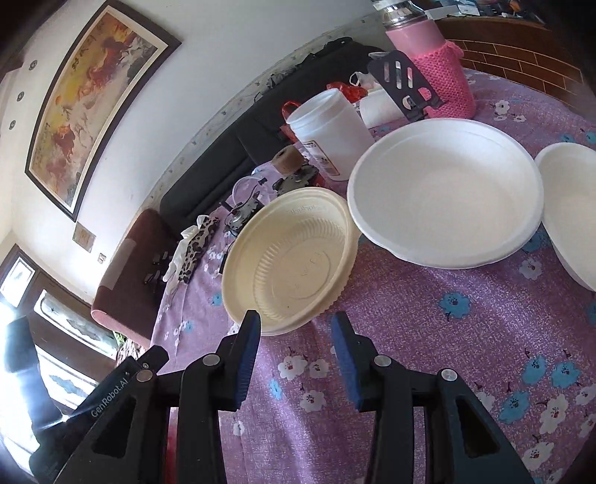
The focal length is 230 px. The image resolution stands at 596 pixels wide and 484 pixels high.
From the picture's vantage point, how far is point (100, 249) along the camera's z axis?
1807mm

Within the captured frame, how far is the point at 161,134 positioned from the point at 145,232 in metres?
0.74

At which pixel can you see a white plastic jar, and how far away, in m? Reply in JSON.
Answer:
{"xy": [332, 134], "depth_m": 0.238}

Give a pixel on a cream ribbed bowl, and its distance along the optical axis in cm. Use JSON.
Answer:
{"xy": [291, 261], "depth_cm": 25.4}

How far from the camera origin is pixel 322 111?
0.22 metres

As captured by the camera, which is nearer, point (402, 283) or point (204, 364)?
point (204, 364)

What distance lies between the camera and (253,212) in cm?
29.6

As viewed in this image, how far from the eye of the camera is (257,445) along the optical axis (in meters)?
0.16

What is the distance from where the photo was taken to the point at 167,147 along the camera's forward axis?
1.35 metres

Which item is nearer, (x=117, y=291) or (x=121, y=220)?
(x=117, y=291)

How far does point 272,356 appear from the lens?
0.666 feet

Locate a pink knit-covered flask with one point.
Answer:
(432, 60)

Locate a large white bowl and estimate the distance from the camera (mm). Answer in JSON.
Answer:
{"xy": [447, 194], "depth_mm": 166}

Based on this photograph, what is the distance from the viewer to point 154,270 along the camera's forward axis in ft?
4.21

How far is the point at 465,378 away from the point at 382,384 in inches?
3.62

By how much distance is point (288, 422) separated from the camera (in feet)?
0.51

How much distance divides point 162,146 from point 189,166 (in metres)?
0.27

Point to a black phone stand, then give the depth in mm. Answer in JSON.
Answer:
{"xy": [406, 86], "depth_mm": 173}

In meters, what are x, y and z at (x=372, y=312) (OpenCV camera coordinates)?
(0.062, 0.044, 0.171)

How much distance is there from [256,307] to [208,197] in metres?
1.35

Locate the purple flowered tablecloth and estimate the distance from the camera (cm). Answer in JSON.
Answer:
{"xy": [428, 328], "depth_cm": 13.5}

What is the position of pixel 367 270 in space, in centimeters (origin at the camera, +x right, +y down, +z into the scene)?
(6.4, 1.2, 19.4)

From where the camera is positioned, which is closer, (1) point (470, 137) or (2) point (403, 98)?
(1) point (470, 137)
